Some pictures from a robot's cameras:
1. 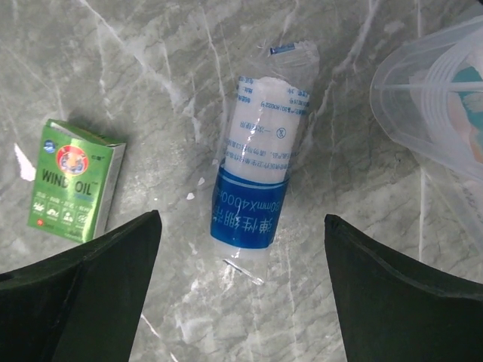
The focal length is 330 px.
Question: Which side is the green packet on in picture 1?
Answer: left

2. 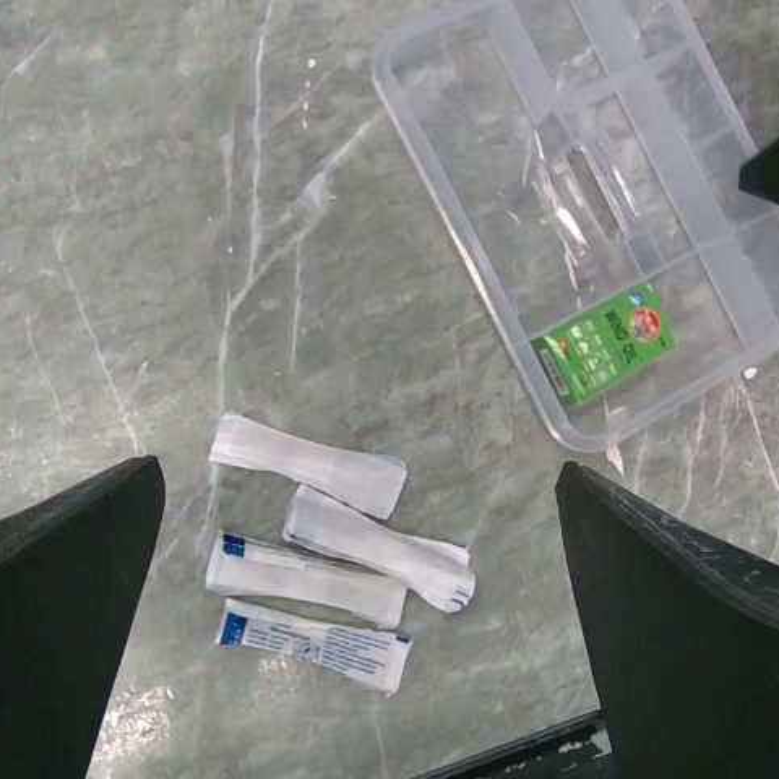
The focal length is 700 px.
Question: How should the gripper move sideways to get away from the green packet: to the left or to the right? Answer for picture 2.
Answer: left

